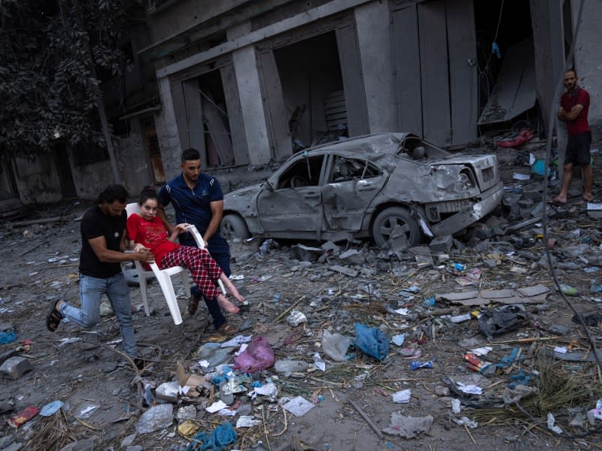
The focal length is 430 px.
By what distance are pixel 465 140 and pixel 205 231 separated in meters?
6.61

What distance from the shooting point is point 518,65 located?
360 inches

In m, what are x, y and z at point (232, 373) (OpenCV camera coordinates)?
(-0.56, 1.22, 3.53)

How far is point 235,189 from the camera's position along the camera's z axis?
12138 mm

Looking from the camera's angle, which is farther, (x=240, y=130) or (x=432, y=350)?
(x=240, y=130)

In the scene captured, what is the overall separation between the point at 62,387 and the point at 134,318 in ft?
4.93

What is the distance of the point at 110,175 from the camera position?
17076mm

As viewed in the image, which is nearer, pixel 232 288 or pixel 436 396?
pixel 436 396

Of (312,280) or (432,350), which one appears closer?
(432,350)

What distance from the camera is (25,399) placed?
3.69 metres

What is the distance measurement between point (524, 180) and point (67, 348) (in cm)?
749

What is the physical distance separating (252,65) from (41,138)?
6.45 meters

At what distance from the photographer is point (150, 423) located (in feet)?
9.99

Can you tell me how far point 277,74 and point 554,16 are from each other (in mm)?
7008

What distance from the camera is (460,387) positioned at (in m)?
3.02

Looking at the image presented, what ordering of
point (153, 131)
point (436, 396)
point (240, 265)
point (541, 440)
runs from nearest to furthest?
point (541, 440), point (436, 396), point (240, 265), point (153, 131)

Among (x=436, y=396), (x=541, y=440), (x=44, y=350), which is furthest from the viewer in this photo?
(x=44, y=350)

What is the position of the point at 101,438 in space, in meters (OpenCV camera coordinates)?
(-1.41, 1.50, 3.02)

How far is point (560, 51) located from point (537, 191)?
2091 millimetres

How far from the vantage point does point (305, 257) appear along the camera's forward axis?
644cm

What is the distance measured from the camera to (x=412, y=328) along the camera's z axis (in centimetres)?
393

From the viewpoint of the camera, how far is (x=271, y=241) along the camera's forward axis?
7.28 m

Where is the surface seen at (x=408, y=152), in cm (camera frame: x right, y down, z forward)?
(158, -106, 636)
